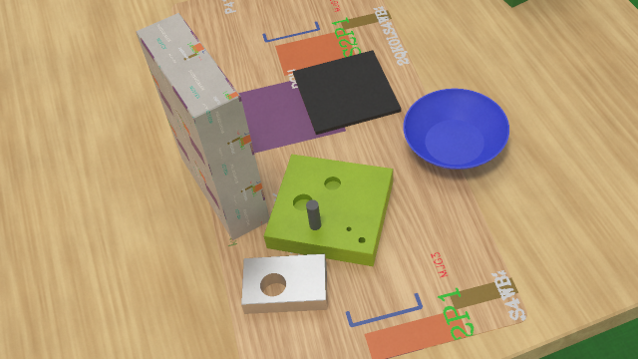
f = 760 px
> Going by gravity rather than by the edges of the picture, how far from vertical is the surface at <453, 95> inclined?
34°
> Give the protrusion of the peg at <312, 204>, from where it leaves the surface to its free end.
1.2 inches
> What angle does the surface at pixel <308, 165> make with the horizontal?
0°
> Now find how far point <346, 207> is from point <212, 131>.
5.9 inches
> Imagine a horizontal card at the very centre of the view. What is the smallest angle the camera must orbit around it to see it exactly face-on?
37°
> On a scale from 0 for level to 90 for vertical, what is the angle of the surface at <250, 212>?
90°
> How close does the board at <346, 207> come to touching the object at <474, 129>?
0.9 inches
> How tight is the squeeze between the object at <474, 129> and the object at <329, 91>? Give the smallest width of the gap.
0.9 inches
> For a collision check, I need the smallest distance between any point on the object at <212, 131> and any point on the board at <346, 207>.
0.2 inches
